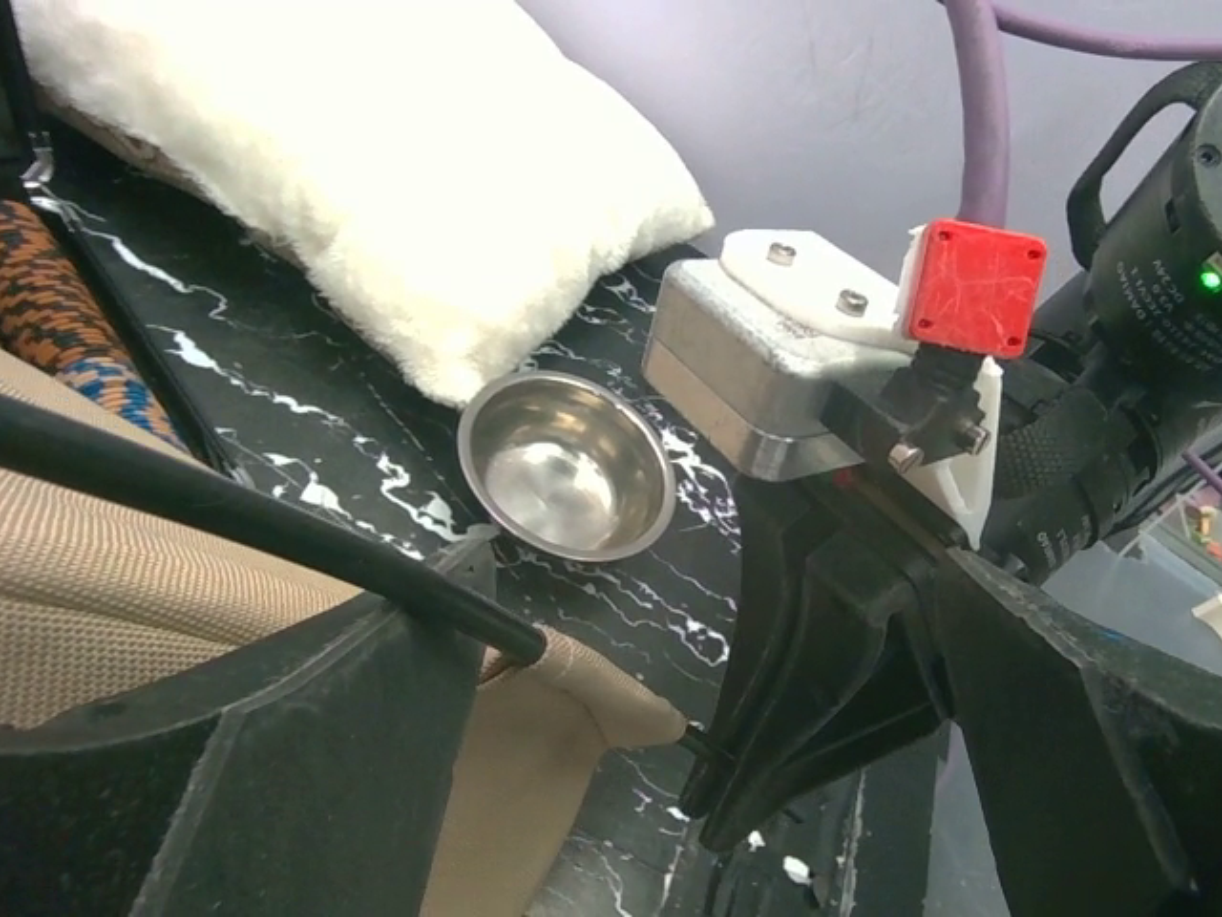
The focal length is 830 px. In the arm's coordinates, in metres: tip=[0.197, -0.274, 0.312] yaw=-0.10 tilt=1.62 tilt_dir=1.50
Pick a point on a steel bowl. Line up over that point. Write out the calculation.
Steel bowl: at (569, 465)
Going straight down, the gripper lands: below the image
Error right in the image ≈ 0.042 m
Error up in the image ≈ 0.272 m
Image right, in the arm's axes = (cos(yaw), sin(yaw)) = (cos(-0.10), sin(-0.10)) = (0.995, -0.100)
Image up, in the arm's axes = (-sin(yaw), cos(yaw)) = (0.100, 0.995)
Move = error right × image right + error up × image up = 0.042 × (0.995, -0.100) + 0.272 × (0.100, 0.995) = (0.069, 0.266) m
New position = tip + move = (0.197, -0.274) + (0.069, 0.266) = (0.266, -0.008) m
Length of the move = √(0.069² + 0.266²) = 0.275 m
Lined up already (within 0.02 m)? 0.275 ≥ 0.02, so no
